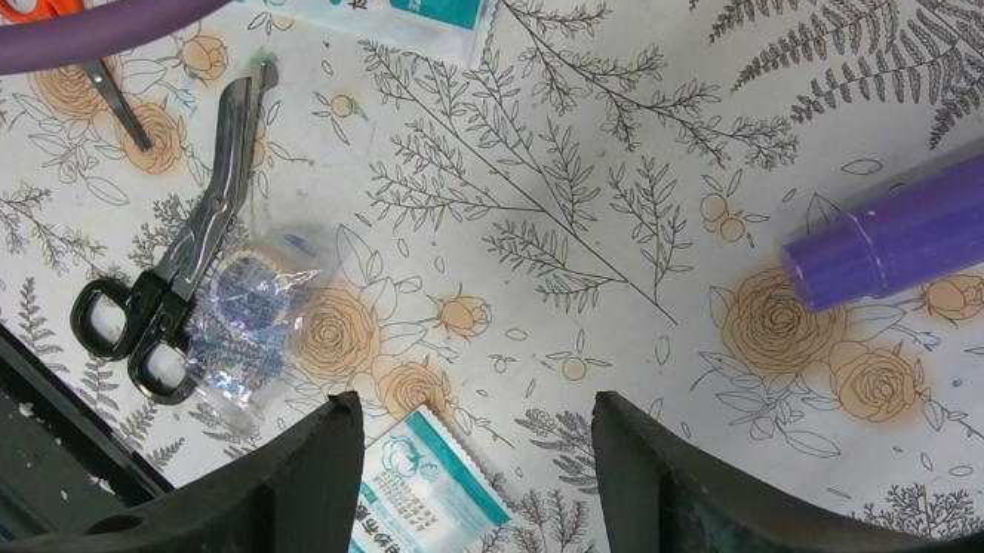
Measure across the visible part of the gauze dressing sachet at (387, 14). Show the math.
Actual size ≈ 7.8 cm
Edge pixels: (279, 14), (492, 14)
Size in pixels = 492 - 279 = 213 px
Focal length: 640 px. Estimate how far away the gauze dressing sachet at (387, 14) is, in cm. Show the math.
Distance = focal length × actual size / size in pixels = 640 × 7.8 / 213 = 23.4 cm
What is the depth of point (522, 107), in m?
0.229
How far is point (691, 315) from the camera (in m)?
0.235
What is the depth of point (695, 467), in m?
0.097
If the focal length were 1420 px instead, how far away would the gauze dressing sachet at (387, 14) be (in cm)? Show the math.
Distance = focal length × actual size / size in pixels = 1420 × 7.8 / 213 = 52.0 cm
